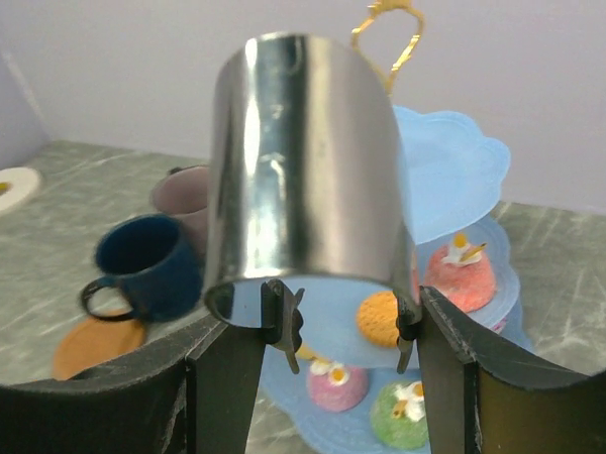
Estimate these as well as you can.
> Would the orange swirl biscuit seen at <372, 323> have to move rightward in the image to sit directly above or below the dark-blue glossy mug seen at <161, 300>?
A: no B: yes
A
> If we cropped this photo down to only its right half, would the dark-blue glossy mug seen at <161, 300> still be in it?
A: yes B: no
B
